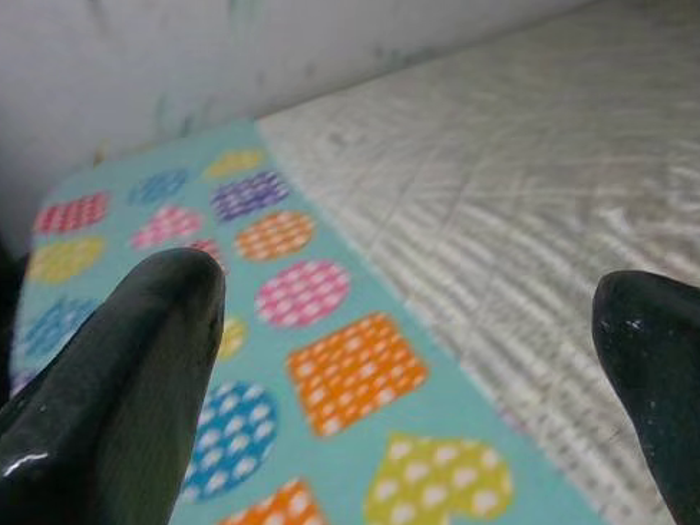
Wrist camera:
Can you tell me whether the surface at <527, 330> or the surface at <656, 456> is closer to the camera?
The surface at <656, 456>
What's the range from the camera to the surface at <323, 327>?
About 69.4 cm
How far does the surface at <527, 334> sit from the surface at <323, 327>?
About 23.5 cm
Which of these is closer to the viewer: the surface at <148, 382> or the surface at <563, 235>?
The surface at <148, 382>
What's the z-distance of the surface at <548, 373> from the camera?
About 55.6 cm
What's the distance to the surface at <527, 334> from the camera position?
About 60.3 cm
